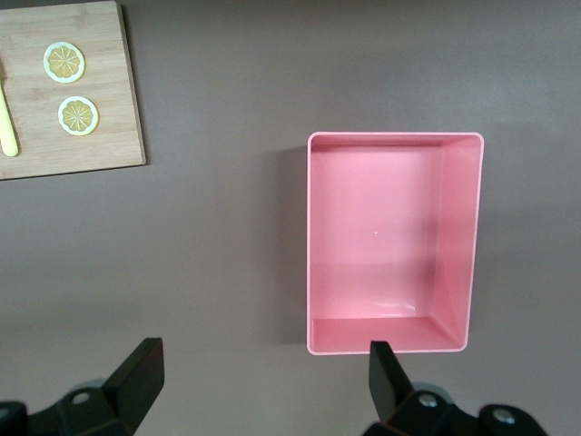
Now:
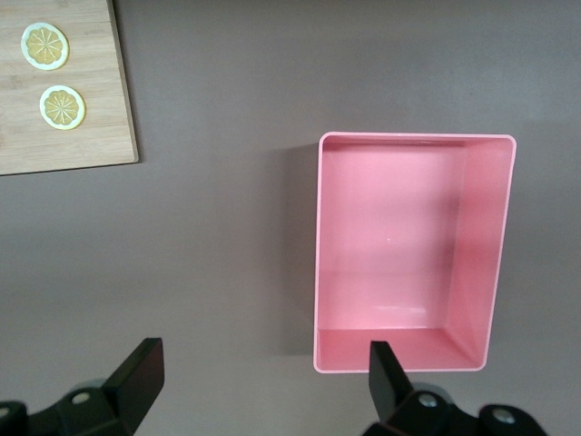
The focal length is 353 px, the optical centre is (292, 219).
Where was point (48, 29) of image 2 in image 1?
[67, 47]
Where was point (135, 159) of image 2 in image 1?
[143, 161]
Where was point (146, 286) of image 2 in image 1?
[152, 279]
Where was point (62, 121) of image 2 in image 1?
[77, 128]
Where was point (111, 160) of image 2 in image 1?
[121, 162]
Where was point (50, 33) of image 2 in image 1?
[69, 50]
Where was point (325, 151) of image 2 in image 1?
[314, 151]
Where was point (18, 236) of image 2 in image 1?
[35, 234]
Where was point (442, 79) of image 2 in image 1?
[419, 86]
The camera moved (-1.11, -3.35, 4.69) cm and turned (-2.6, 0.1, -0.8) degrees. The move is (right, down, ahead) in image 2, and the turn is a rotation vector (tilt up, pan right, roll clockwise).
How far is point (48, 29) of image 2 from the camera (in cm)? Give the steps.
Same point in image 1: (67, 47)
Lens distortion: small
With the camera's turn undone = (67, 47) rotated by (2.6, -0.1, 0.8) degrees = (63, 23)
Shift in x = 63 - 48 = 15 px
Pixels from centre = 63 - 292 = -229 px
Depth = (focal length × move right - pixels from centre × move ahead) / shift = (353 × (-1.11) - (-229) × 4.69) / 15 = (-391.83 - (-1074.01)) / 15 = 682.18 / 15 = 45.5 cm
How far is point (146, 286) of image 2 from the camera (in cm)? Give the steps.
Same point in image 1: (152, 279)
Lens distortion: small
With the camera's turn undone = (152, 279) rotated by (2.6, -0.1, 0.8) degrees = (151, 261)
Shift in y = 261 - 286 = -25 px
Pixels from centre = 261 - 219 = 42 px
Depth = (focal length × move down - pixels from centre × move ahead) / shift = (353 × (-3.35) - 42 × 4.69) / (-25) = (-1182.55 - 196.98) / (-25) = -1379.53 / (-25) = 55.2 cm
